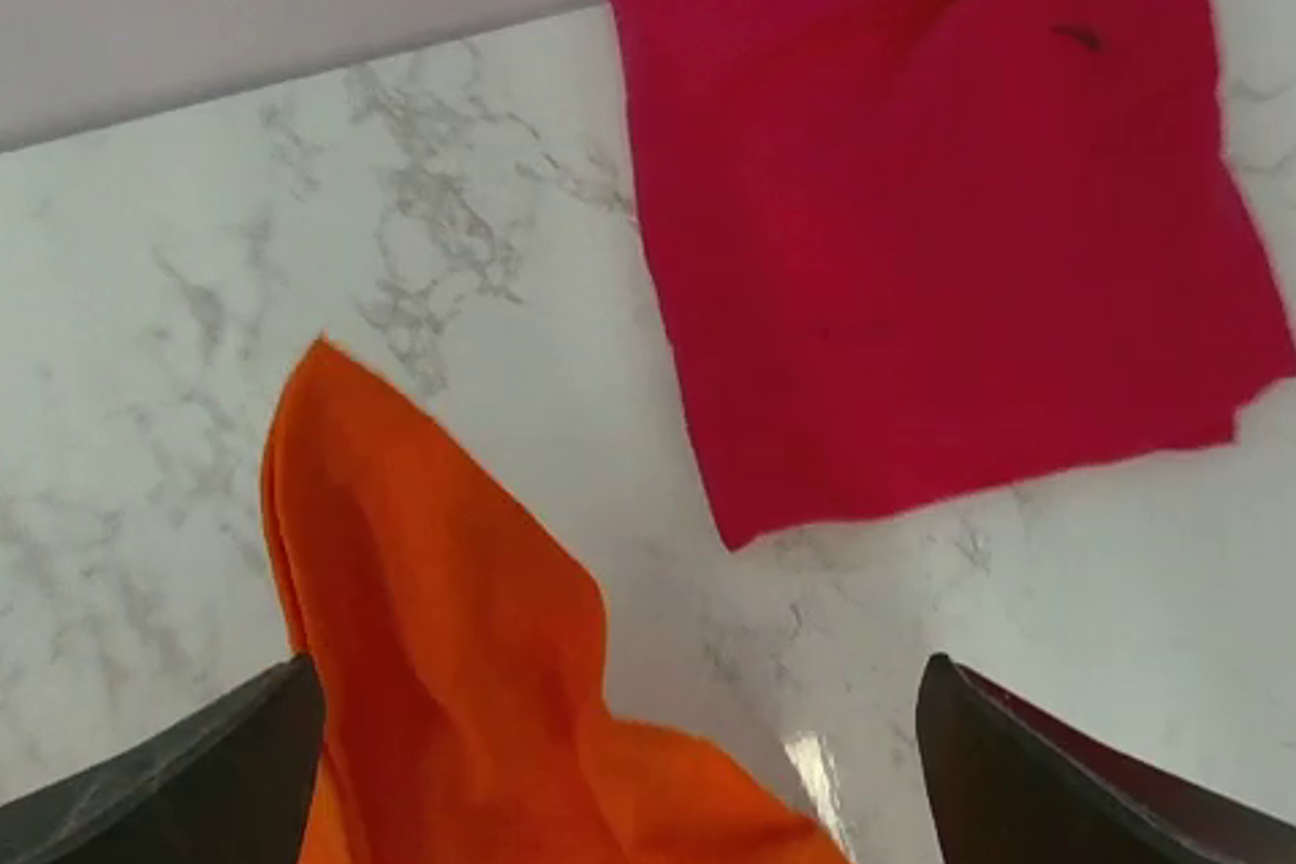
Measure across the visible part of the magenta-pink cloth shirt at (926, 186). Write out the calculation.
Actual span ≈ 22.1 cm
Edges: (644, 247), (1218, 124)
Apparent span = √((1218 - 644)² + (247 - 124)²) = 587 px
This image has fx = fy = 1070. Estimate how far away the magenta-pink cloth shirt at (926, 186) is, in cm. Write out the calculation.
Depth = focal length × actual span / apparent span = 1070 × 22.1 / 587 = 40.3 cm
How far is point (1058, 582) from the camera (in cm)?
41.6
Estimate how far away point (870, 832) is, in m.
0.413
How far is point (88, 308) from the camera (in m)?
0.439
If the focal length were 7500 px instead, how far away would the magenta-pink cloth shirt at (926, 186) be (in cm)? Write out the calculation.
Depth = focal length × actual span / apparent span = 7500 × 22.1 / 587 = 282.4 cm
